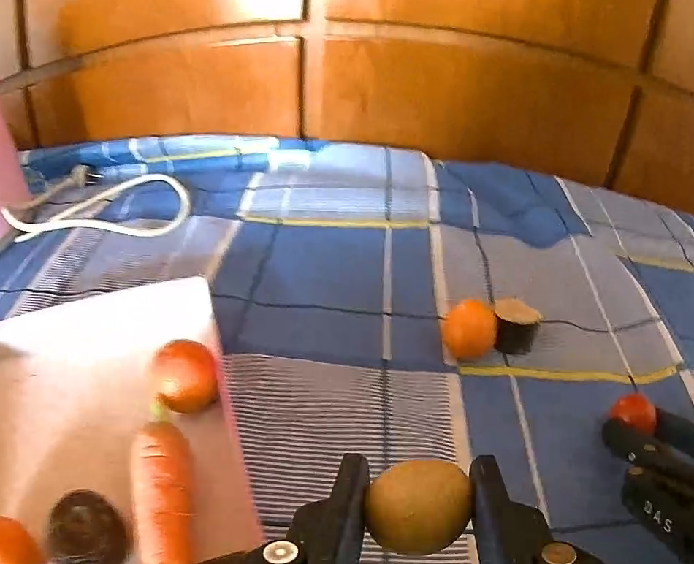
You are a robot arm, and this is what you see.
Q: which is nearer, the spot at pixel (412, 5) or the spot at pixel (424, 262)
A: the spot at pixel (424, 262)
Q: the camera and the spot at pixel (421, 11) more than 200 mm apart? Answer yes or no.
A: yes
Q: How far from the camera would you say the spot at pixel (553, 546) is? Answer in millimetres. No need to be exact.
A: 65 mm
